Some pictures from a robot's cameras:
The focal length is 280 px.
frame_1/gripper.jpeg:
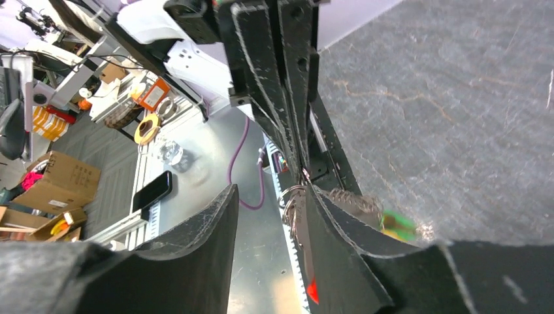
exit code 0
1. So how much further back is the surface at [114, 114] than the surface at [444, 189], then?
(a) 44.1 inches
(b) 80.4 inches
a
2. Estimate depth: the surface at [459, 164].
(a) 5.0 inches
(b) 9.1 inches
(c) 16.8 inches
c
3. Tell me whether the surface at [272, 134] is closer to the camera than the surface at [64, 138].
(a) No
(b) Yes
b
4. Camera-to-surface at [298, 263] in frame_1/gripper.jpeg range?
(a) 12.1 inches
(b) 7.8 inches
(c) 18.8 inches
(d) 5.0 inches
c
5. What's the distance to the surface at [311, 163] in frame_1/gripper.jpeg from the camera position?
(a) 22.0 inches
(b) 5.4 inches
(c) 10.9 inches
a
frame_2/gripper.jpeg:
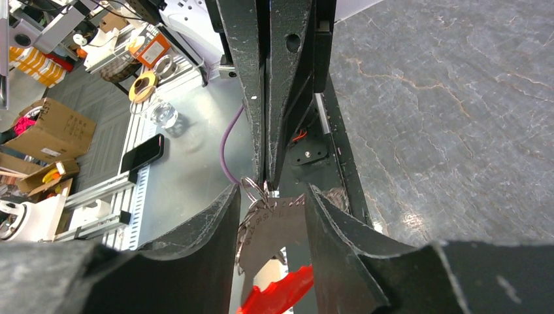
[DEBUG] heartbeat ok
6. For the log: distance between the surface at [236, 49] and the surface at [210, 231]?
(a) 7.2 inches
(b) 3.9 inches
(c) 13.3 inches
b
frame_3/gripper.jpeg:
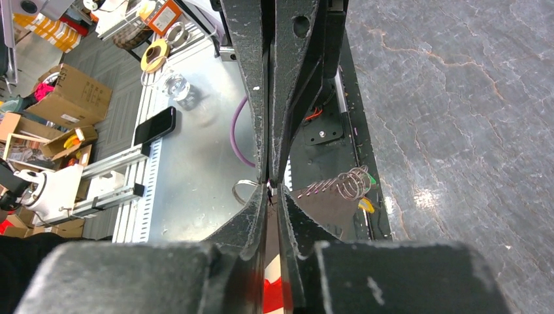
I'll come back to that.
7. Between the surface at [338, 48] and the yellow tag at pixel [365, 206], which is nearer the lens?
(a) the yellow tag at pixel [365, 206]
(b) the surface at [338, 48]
b
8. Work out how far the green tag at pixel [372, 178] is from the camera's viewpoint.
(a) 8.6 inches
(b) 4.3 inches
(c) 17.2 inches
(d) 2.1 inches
c
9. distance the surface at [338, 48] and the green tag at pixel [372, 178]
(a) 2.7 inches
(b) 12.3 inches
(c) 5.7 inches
b
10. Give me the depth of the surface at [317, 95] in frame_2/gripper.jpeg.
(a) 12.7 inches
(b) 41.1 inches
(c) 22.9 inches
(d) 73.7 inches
c
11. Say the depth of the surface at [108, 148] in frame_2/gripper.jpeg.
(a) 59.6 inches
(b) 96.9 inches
b
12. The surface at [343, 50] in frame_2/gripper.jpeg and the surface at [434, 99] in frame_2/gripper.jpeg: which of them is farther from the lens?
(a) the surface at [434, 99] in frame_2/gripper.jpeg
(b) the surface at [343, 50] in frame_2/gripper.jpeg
b
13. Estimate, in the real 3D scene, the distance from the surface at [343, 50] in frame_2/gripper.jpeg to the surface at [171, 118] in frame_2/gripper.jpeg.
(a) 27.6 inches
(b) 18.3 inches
b
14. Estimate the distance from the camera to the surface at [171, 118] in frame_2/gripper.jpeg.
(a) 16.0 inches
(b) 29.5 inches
b
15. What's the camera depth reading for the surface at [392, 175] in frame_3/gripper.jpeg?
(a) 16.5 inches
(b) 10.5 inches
a
